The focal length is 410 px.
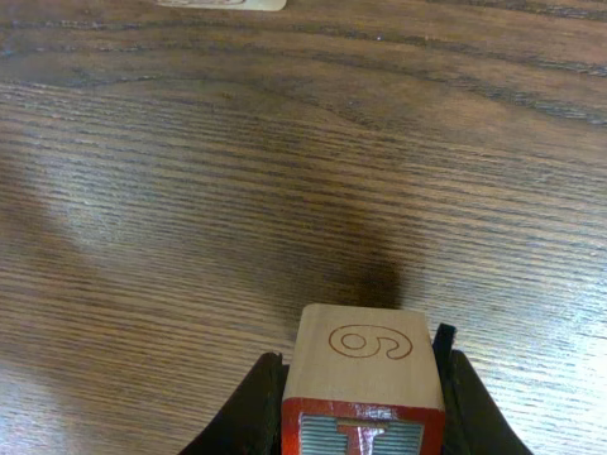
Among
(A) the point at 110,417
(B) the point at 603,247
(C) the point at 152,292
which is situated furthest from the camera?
(A) the point at 110,417

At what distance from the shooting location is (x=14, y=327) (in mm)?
137

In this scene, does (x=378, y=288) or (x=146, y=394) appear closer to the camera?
(x=378, y=288)

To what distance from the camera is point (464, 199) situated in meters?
0.098

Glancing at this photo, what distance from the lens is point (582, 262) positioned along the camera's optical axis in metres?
0.097

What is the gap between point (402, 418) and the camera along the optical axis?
66mm

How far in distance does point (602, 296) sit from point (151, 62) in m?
0.127

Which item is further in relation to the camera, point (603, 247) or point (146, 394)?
point (146, 394)

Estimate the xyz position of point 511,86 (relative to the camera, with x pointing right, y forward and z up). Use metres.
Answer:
(0.047, 0.088, 0.032)

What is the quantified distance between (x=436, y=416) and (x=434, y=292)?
0.047 meters

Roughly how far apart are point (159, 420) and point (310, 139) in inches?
4.18

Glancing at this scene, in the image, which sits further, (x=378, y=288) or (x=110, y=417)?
(x=110, y=417)

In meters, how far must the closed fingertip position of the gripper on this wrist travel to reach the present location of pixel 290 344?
0.029

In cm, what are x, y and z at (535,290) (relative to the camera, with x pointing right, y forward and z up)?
(6.1, 10.2, -1.6)

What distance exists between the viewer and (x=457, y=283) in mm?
105

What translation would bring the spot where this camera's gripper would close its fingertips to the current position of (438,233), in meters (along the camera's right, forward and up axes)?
(0.026, 0.007, 0.033)

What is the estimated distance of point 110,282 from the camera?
12.5cm

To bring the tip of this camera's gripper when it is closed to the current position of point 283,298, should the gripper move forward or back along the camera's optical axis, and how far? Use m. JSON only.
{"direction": "forward", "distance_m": 0.022}

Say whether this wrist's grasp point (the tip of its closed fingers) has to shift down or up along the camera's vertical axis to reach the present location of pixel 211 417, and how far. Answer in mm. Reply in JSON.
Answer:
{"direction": "down", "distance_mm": 27}

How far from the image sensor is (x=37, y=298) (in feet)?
0.432

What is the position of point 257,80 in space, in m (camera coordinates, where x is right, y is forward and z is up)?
(-0.011, 0.098, 0.035)

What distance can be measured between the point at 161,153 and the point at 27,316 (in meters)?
0.073

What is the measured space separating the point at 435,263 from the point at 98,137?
9.3cm

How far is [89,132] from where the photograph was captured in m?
0.110

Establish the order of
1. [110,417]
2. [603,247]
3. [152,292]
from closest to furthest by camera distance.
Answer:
[603,247] < [152,292] < [110,417]

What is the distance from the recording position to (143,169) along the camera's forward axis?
0.111 meters

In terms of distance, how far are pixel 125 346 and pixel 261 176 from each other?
2.83 inches
